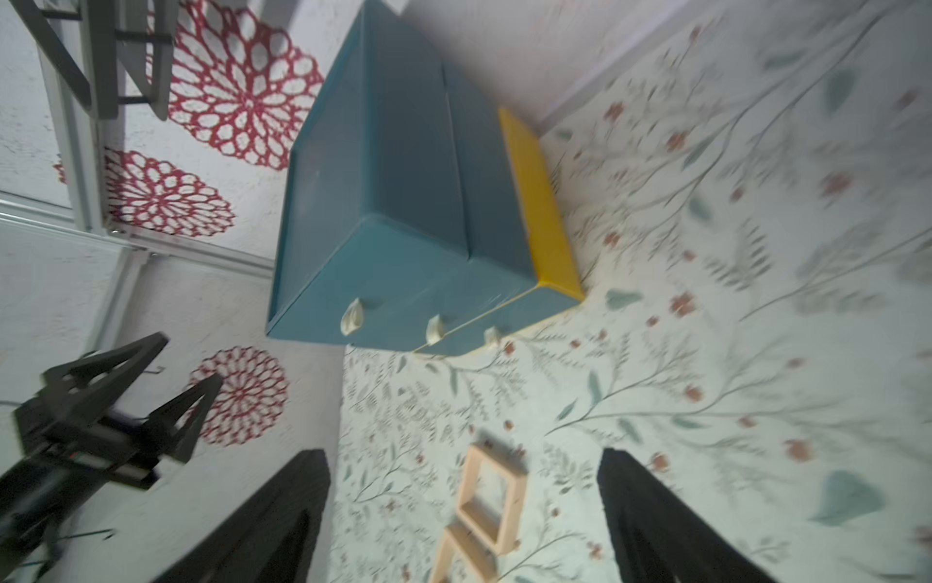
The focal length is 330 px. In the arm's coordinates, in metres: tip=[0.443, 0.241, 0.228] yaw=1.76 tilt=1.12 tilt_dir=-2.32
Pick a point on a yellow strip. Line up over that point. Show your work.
Yellow strip: at (548, 241)
Where the gripper would land: (709, 439)
Gap right in the image ≈ -0.075 m
Gap up in the image ≈ 0.152 m
Image right, in the arm's axes = (cos(yaw), sin(yaw)) = (cos(1.76), sin(1.76)) = (-0.188, 0.982)
Image up, in the arm's axes = (-sin(yaw), cos(yaw)) = (-0.982, -0.188)
Move = gap right × image right + gap up × image up = -0.075 × (-0.188, 0.982) + 0.152 × (-0.982, -0.188) = (-0.135, -0.102) m
New position = tip + move = (0.443, 0.241) + (-0.135, -0.102) = (0.308, 0.139) m
Length of the move = √((-0.135)² + (-0.102)²) = 0.169 m
Lined up before the move (within 0.02 m)? 0.169 ≥ 0.02, so no
